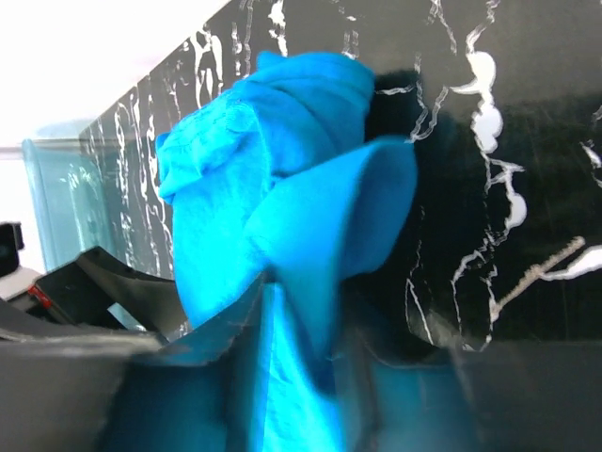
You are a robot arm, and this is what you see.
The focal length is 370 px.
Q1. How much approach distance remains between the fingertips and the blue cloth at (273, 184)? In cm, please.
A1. 1.2 cm

